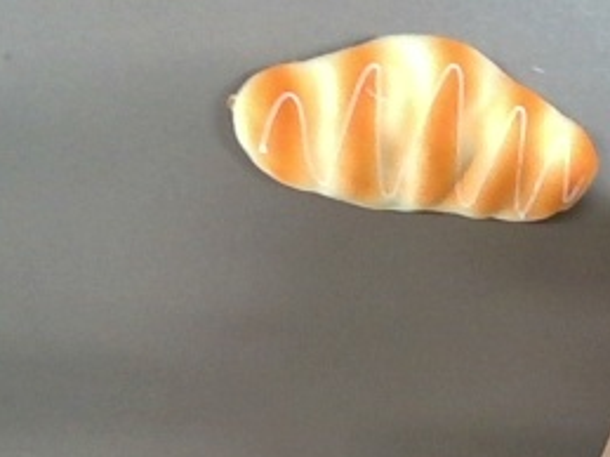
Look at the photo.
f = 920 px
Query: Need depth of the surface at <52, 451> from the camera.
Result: 37.4 cm
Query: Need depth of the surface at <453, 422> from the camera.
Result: 37.8 cm
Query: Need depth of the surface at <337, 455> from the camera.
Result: 37.9 cm
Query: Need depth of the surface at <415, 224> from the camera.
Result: 36.1 cm
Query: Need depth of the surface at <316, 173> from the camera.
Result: 32.5 cm
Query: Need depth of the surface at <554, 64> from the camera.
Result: 35.1 cm
